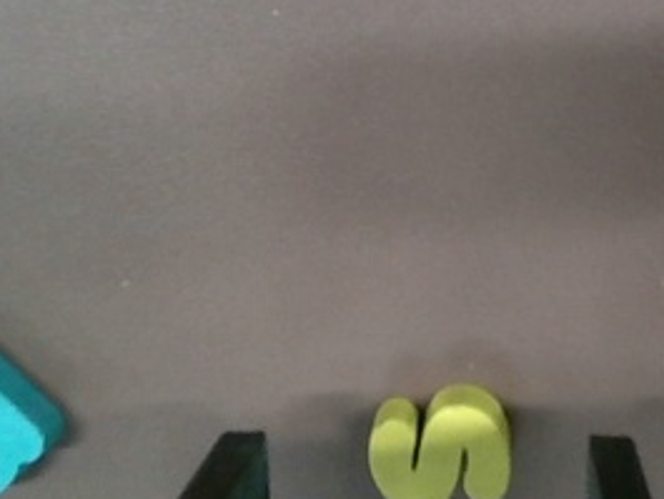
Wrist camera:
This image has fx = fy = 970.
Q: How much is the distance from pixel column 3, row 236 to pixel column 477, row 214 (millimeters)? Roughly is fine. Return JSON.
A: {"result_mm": 84}
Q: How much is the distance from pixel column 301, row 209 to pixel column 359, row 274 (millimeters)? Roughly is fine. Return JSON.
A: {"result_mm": 15}
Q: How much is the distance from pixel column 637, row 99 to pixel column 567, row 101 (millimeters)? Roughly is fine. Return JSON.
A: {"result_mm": 12}
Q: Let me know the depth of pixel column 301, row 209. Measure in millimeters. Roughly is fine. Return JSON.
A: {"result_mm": 171}
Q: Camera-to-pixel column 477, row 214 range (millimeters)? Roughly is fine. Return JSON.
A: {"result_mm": 165}
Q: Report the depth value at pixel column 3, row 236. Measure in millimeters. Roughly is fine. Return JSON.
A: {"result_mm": 183}
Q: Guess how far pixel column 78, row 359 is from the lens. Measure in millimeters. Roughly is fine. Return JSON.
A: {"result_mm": 188}
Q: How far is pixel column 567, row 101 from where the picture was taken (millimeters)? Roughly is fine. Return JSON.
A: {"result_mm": 156}
